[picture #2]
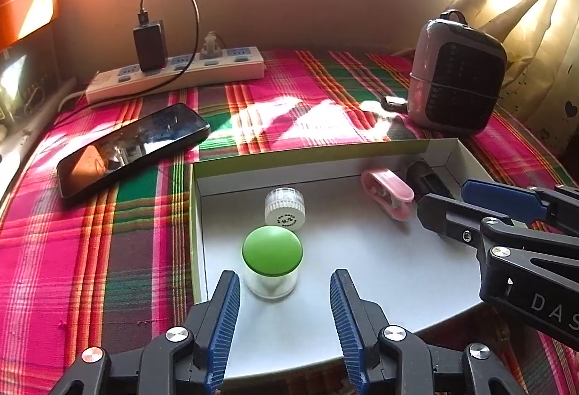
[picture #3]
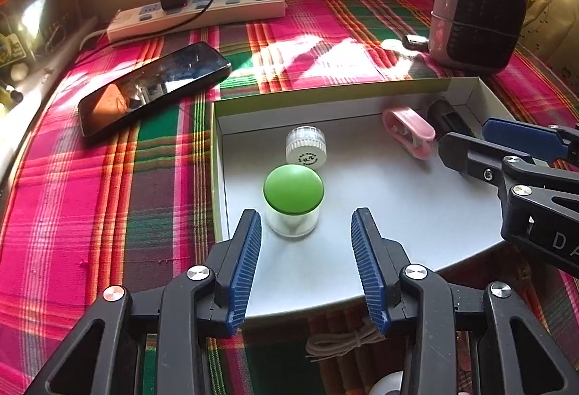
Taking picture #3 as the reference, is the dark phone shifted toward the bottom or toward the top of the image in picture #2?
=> Toward the bottom.
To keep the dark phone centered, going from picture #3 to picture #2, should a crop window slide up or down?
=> Down.
